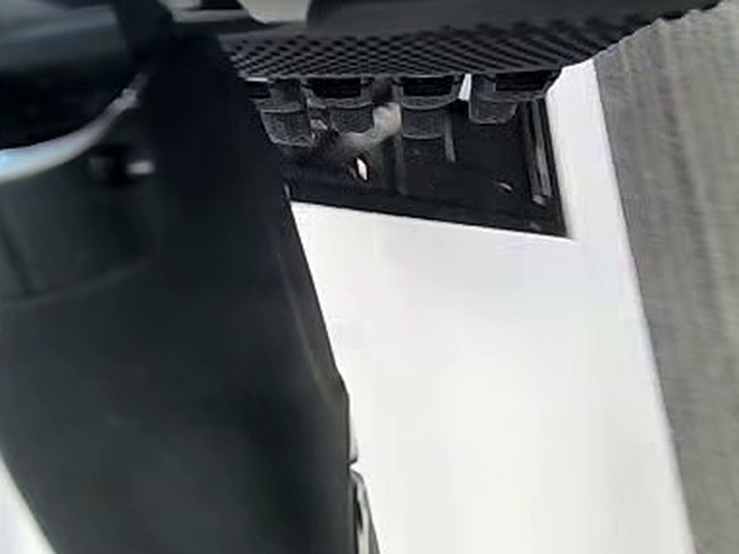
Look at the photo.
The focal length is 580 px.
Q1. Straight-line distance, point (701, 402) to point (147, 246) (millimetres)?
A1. Approximately 732 mm.

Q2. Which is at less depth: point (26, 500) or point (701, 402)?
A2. Point (26, 500).

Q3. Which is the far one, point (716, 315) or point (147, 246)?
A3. Point (716, 315).

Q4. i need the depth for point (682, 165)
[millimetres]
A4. Approximately 676 mm.

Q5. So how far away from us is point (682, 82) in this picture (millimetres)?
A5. Approximately 679 mm.

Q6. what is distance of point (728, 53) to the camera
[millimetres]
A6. Approximately 636 mm.

